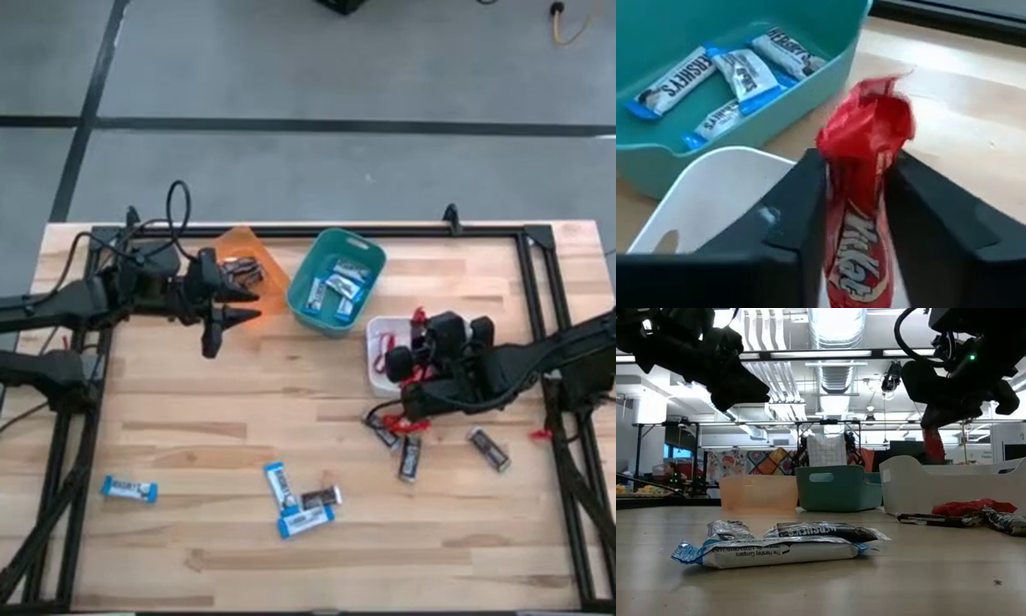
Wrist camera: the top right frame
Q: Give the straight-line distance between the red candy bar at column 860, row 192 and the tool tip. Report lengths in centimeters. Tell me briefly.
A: 1.3 centimetres away.
